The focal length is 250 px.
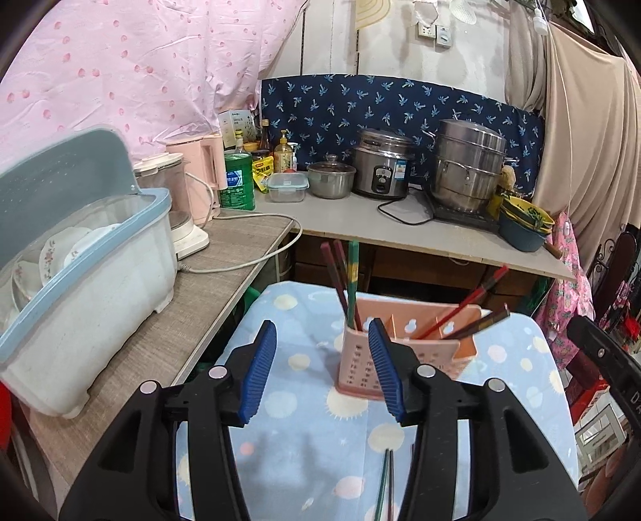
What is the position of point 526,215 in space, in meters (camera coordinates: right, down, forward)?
(0.682, -0.147, 0.597)

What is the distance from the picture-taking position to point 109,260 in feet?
0.707

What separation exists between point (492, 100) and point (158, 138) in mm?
1352

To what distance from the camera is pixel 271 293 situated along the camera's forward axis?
20.42 inches

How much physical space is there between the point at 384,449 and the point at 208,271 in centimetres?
43.7

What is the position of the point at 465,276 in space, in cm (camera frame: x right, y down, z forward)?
(51.5, 5.8, 77.3)

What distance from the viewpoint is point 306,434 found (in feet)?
0.893

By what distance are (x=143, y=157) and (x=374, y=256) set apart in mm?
771

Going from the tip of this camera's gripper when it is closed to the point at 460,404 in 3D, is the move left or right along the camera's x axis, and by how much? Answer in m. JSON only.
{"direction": "right", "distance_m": 0.045}

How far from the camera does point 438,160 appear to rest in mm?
766

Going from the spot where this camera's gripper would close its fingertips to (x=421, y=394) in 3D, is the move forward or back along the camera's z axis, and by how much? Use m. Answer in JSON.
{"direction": "back", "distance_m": 0.063}

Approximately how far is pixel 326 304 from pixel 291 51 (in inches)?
49.66

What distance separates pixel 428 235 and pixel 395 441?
0.591 metres

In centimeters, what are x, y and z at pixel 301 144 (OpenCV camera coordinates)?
(-10.3, -59.1, 116.3)

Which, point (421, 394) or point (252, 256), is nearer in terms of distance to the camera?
point (421, 394)

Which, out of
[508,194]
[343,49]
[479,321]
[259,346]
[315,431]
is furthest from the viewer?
[343,49]

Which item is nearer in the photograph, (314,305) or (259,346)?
(259,346)

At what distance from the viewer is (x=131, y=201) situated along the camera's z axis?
0.363 metres

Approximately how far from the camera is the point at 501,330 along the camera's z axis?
41.9 cm

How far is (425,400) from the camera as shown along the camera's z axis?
6.4cm

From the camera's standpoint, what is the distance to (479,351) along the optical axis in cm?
38.0

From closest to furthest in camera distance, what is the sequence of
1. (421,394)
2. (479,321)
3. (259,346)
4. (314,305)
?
(421,394), (259,346), (479,321), (314,305)

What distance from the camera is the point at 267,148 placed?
1.006 m

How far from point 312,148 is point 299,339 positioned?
40.68 inches

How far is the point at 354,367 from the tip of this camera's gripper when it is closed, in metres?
0.198

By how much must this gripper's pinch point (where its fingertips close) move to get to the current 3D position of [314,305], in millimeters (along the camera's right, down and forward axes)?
(-13, 57, 363)

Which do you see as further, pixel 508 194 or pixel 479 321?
pixel 508 194
